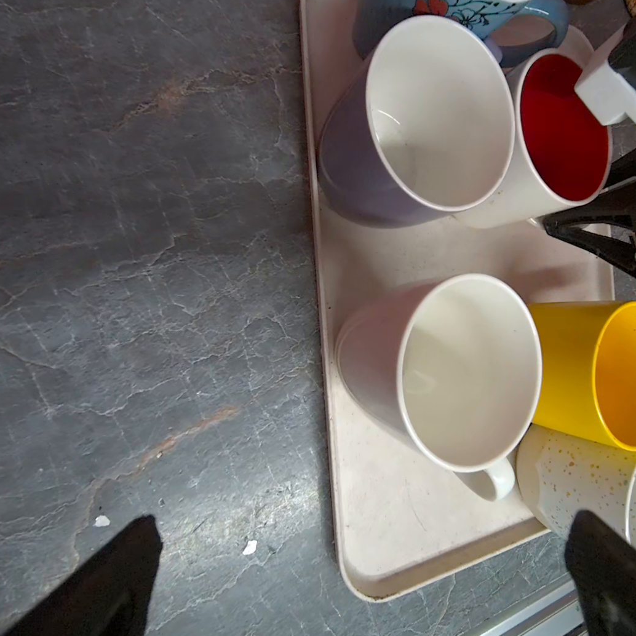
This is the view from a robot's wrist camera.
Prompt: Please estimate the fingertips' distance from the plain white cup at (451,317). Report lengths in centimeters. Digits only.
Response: 15

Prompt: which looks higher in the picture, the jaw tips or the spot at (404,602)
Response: the jaw tips

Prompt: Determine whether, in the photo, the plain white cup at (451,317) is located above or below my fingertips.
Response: above

